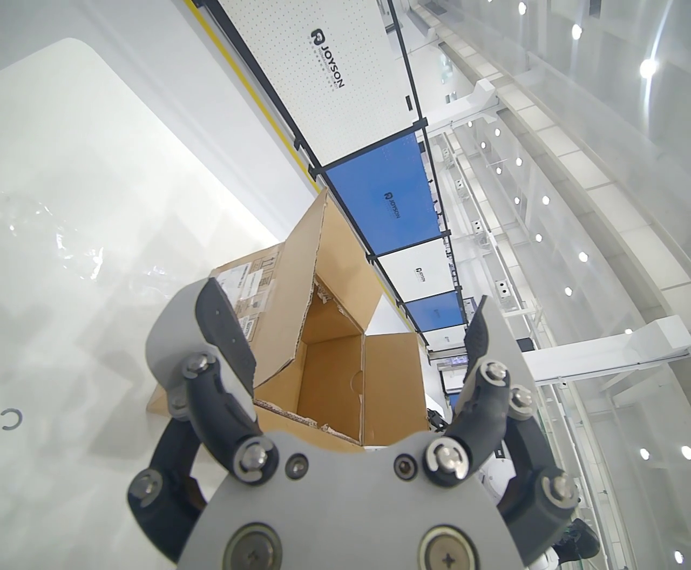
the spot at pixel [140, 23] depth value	1.1m
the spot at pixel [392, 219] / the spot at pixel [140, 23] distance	2.5m
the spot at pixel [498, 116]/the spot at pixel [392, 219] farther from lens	The spot at pixel [498, 116]
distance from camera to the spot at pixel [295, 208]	2.1m
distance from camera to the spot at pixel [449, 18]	6.2m
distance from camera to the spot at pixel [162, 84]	1.2m
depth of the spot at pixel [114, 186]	0.3m
